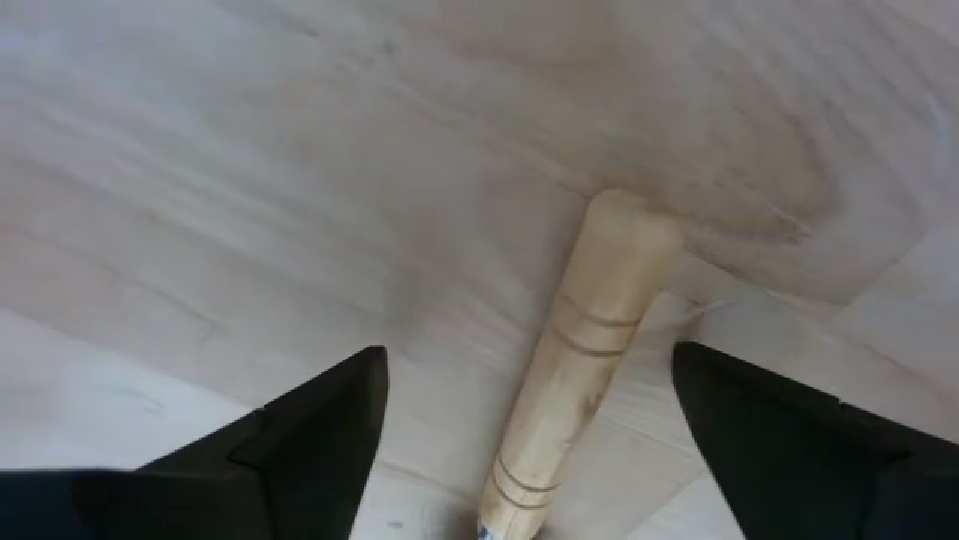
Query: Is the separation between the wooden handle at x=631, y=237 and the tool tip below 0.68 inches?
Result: nope
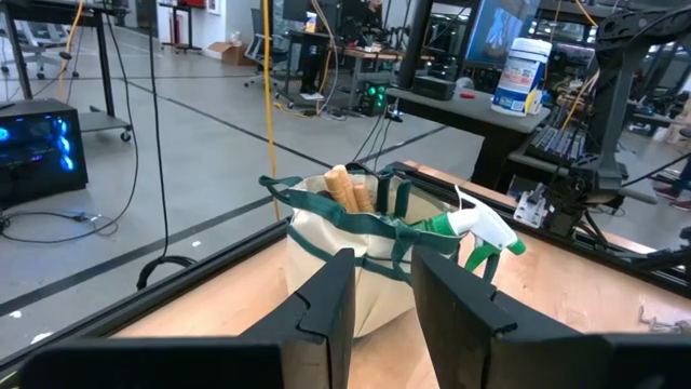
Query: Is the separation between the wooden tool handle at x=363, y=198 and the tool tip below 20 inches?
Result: yep
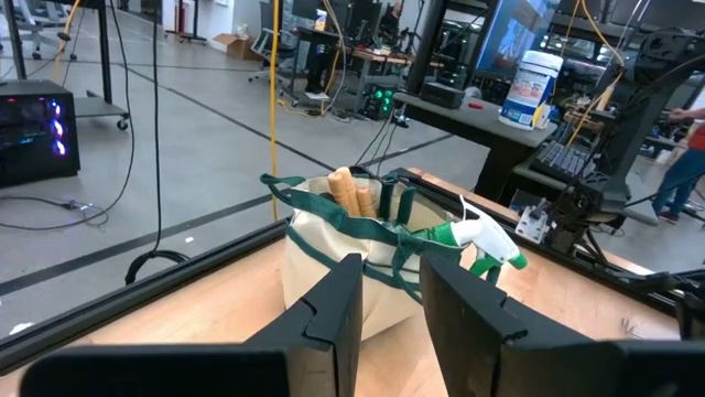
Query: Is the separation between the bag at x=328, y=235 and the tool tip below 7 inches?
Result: nope
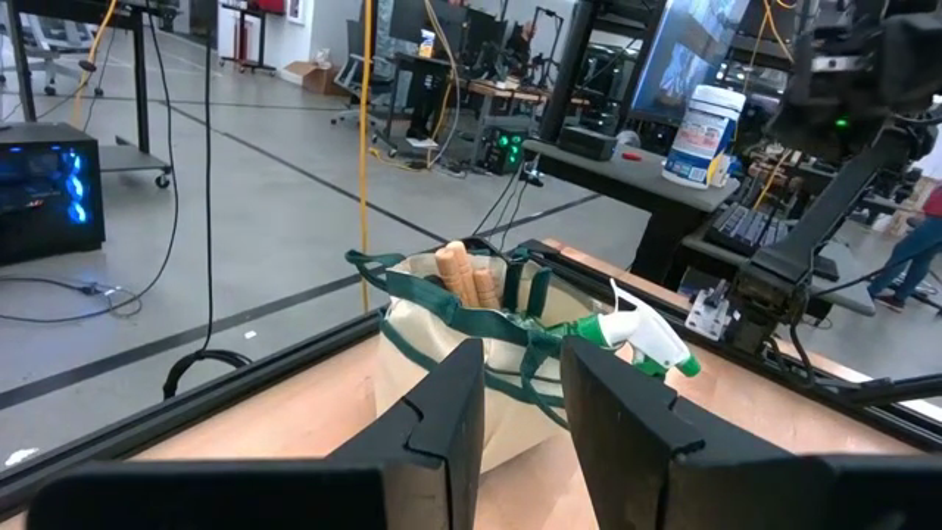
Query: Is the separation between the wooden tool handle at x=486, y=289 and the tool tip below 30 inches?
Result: yep
